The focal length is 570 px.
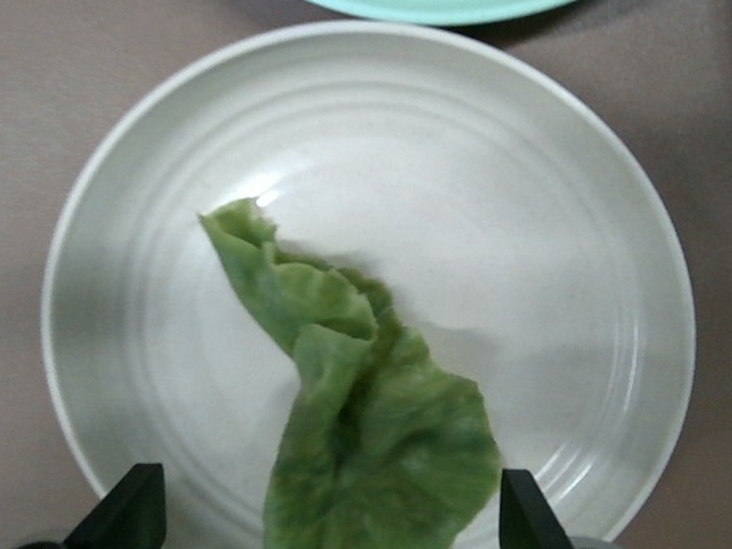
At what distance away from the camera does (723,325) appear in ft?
0.60

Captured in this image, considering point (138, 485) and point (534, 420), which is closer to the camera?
point (138, 485)

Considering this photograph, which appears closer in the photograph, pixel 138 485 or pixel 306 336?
pixel 138 485

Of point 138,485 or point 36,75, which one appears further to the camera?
point 36,75

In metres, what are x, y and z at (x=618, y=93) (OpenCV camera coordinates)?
(0.076, -0.055, 0.170)

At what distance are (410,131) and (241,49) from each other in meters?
0.05

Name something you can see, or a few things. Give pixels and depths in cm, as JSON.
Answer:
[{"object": "beige plate", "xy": [541, 244], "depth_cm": 17.6}]

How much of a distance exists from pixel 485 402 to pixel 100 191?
139mm

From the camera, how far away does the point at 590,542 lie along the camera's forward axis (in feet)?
0.45

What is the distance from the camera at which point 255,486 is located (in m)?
0.20

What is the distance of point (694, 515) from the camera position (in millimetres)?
200

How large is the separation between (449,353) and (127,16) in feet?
0.49

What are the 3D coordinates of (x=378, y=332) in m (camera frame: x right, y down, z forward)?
(0.004, 0.018, 0.177)

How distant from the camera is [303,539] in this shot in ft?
0.61

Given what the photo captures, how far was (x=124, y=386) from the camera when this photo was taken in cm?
19.7

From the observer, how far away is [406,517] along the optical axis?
189 millimetres

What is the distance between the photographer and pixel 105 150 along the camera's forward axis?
16.4 centimetres

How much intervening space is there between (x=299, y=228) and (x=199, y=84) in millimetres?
52
